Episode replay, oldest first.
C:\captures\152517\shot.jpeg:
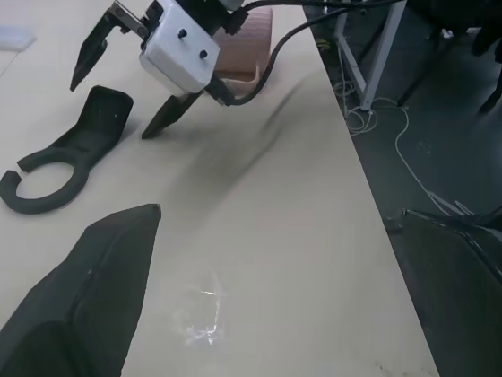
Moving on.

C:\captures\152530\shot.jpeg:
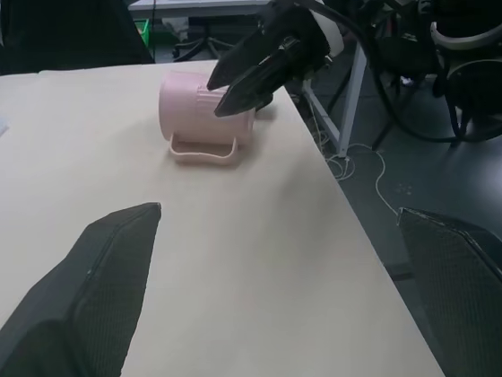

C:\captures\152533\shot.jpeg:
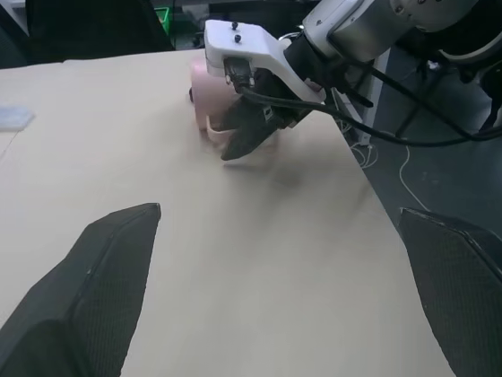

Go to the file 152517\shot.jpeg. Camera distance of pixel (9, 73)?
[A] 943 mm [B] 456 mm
B
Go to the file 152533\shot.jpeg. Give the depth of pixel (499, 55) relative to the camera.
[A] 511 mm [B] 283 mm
B
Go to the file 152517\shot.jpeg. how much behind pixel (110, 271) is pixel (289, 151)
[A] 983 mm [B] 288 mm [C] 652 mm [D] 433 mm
B
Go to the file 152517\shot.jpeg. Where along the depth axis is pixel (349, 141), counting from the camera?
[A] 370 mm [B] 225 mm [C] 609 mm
A
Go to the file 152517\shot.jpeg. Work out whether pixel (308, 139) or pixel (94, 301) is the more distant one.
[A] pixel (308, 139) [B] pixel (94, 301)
A
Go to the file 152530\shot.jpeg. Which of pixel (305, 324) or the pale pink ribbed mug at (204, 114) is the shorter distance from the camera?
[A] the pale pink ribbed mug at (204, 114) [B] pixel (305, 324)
B
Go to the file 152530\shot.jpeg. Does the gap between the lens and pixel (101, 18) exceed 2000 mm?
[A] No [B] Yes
A
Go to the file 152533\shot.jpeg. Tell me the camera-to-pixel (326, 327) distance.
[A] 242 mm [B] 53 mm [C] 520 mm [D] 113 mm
A
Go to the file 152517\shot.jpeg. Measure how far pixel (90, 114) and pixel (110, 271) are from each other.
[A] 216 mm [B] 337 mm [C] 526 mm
B
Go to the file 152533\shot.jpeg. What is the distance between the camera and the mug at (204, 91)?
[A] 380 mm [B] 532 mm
A
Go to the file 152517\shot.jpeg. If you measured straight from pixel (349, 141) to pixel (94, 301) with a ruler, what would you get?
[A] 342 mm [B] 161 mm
A
